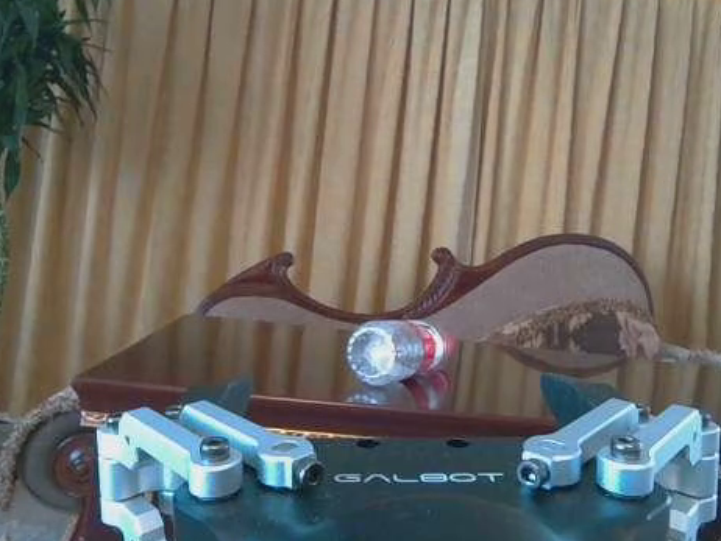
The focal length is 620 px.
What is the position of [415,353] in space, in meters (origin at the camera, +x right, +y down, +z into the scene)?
(0.058, 0.085, 0.643)

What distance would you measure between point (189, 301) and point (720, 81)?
2.66m

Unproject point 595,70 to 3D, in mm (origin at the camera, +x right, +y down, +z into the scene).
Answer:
(1100, -937, 2817)

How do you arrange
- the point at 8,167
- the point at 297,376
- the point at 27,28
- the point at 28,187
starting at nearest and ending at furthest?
the point at 297,376, the point at 27,28, the point at 8,167, the point at 28,187

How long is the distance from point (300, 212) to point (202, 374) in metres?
2.14

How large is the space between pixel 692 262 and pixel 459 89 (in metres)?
1.37

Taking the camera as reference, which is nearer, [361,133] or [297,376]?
[297,376]

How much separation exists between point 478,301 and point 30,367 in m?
1.89

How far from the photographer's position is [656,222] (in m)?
2.87

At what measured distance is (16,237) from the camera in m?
2.59

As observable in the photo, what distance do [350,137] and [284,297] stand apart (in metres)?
0.90

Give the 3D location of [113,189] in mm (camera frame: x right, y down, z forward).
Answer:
(-1062, -350, 2634)

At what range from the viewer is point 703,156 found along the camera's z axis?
9.336 feet

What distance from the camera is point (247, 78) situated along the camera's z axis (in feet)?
8.72

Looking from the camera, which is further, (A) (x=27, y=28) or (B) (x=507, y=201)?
(B) (x=507, y=201)

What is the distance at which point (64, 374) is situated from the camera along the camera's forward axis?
8.497ft

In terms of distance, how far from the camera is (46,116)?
2084 mm

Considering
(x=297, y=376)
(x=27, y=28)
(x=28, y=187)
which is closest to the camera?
(x=297, y=376)

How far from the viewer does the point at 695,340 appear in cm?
281.5

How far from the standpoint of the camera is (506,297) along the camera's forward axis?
2.19 m

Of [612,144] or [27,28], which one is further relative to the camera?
[612,144]

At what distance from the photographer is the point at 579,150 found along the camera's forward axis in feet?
9.27

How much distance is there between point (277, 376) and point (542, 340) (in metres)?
1.48
